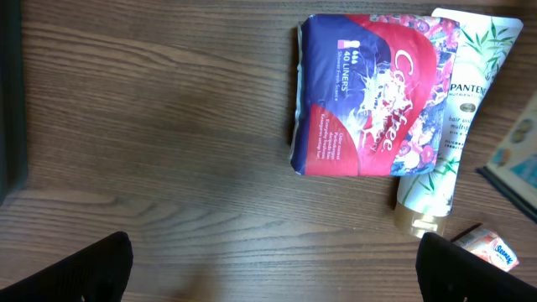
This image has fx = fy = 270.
* **TCP lateral offset to the pale snack packet at pixel column 482, row 242:** right by 238 mm
* **the pale snack packet at pixel column 482, row 242 forward offset from the gripper tips along the gripper's axis:** 156 mm
